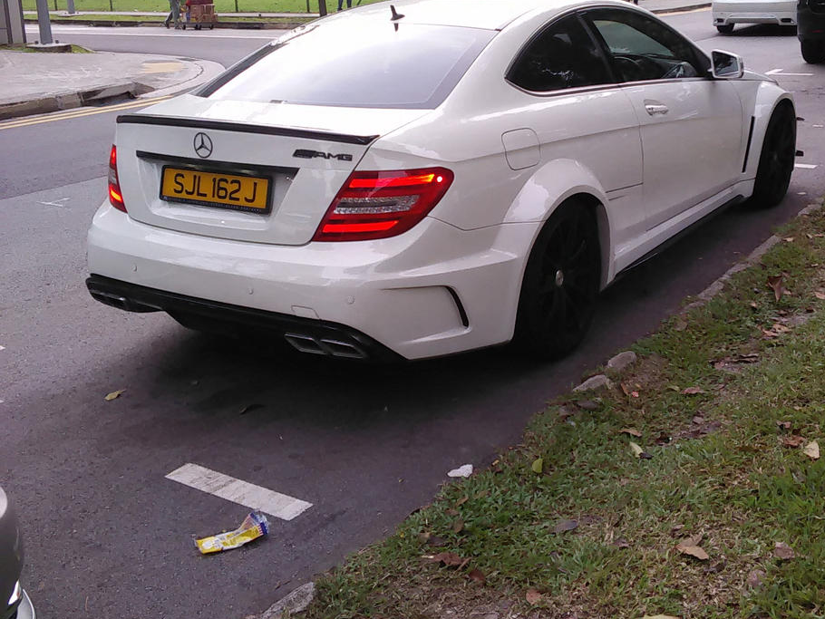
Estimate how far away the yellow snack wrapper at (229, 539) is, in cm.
331.1
